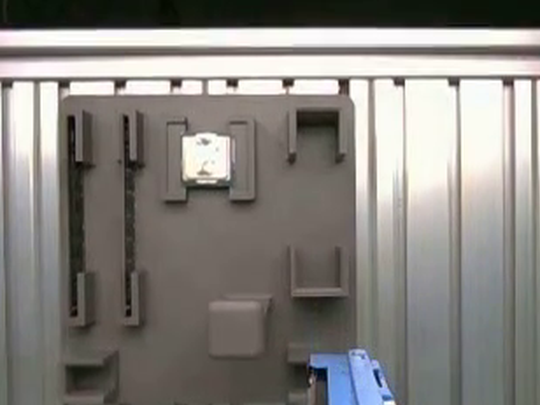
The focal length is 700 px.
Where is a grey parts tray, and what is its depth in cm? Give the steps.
Position in the image: (209, 204)
Opposite edges: (207, 96), (210, 401)
Size in pixels = sqrt((210 - 207)^2 + (401 - 96)^2) = 305 px
Real size: about 21.4 cm
Depth = focal length * real size / size in pixels = 700 * 21.4 / 305 = 49.1 cm
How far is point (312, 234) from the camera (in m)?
0.490
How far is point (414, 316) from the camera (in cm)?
50.3
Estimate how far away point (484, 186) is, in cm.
50.3
